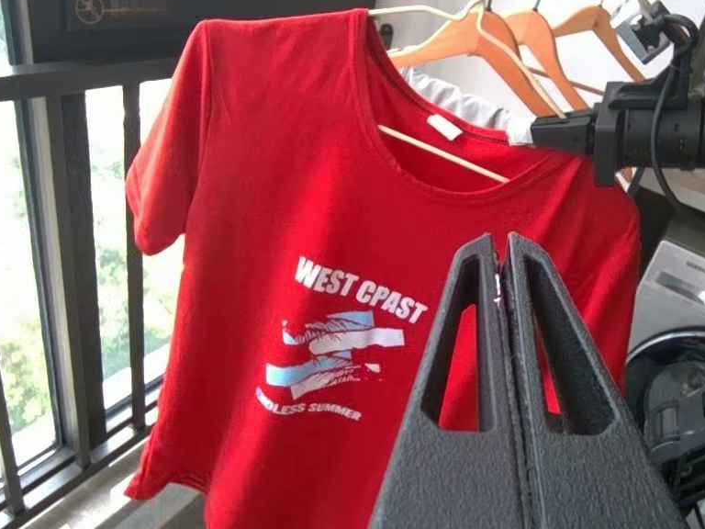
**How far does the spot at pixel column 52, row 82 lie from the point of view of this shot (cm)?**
It's roughly 89.1 cm from the lens.

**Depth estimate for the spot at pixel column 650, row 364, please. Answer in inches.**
The camera is 56.1 in from the spot at pixel column 650, row 364.

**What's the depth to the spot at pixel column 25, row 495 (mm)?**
1211 mm.

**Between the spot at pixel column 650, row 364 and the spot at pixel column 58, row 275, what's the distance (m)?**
Looks like 1.306 m.

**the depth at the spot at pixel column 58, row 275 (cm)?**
The spot at pixel column 58, row 275 sits about 109.1 cm away.

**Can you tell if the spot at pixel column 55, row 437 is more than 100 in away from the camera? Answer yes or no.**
No

